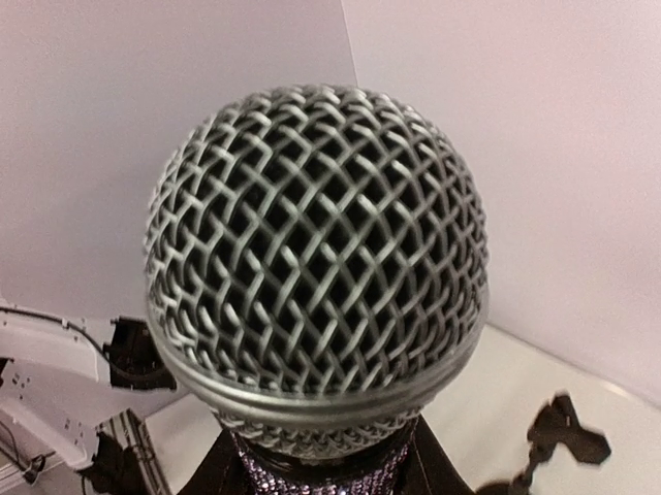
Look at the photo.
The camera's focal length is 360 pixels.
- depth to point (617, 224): 413mm
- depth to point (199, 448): 575mm
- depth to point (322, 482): 57mm
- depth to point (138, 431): 616mm
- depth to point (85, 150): 473mm
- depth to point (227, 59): 565mm
